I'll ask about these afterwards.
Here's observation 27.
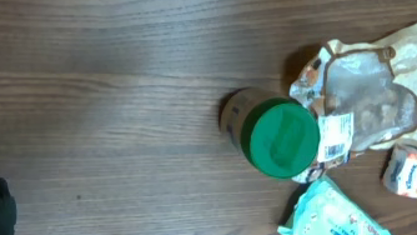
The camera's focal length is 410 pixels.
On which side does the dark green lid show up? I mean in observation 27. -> Right
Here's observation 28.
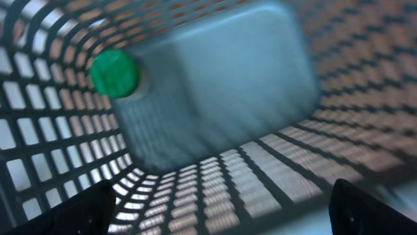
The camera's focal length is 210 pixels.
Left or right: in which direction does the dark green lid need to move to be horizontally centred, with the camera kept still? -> Right
